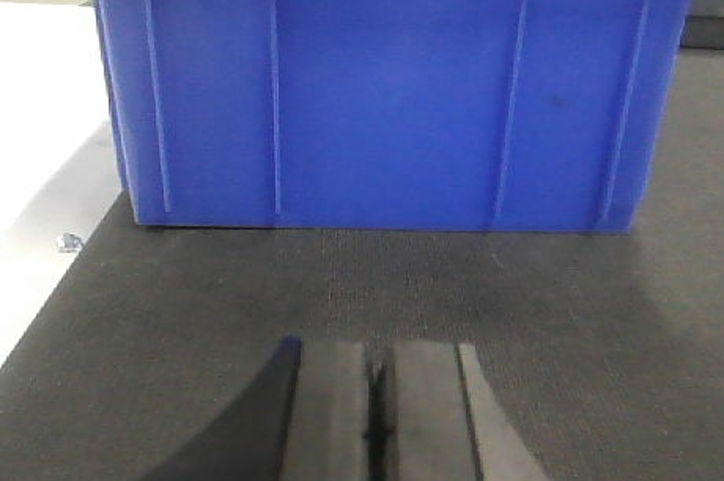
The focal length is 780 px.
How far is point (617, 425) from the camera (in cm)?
32.8
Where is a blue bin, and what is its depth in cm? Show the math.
Position in the image: (326, 62)
Opposite edges: (105, 58), (672, 67)
Apparent span = sqrt((672 - 105)^2 + (67 - 58)^2) = 567 px
Physical span ≈ 31.8 cm
Depth = focal length * physical span / apparent span = 780 * 31.8 / 567 = 43.7 cm
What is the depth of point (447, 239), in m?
0.478
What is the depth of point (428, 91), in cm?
44.4
